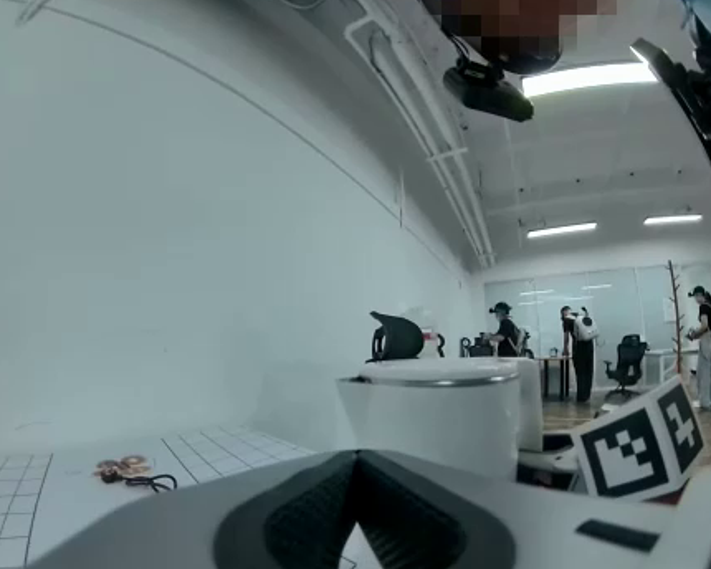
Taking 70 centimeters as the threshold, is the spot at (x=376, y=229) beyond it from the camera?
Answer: yep
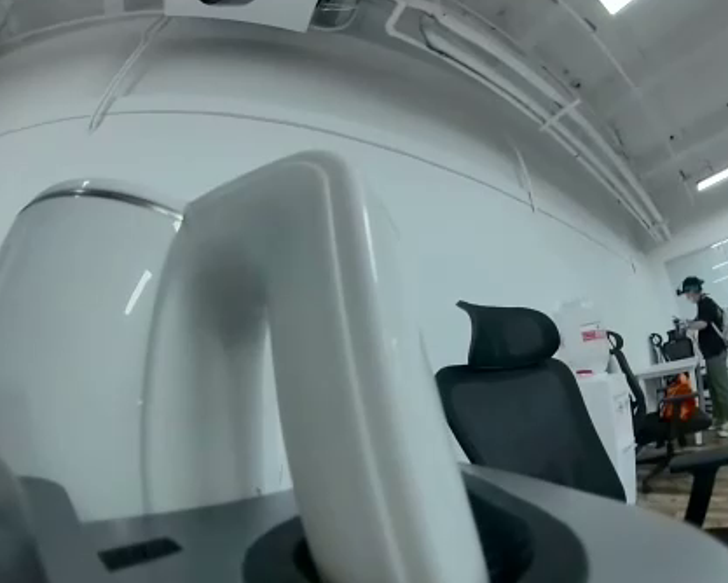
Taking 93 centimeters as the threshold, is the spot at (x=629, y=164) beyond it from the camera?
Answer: yep
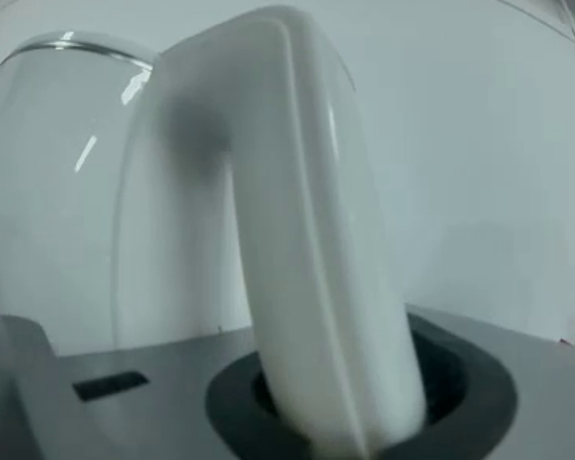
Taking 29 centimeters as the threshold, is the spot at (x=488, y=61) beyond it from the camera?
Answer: yep
